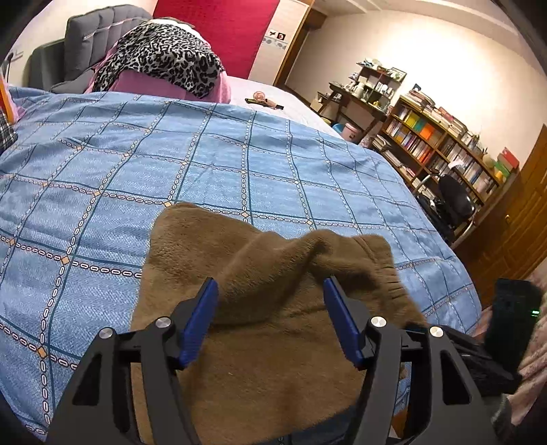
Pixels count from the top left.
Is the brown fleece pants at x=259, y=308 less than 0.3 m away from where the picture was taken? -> yes
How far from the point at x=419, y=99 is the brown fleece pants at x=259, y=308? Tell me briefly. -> About 2.763 m.
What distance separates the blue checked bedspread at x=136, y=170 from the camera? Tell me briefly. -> Estimated at 0.322 m.
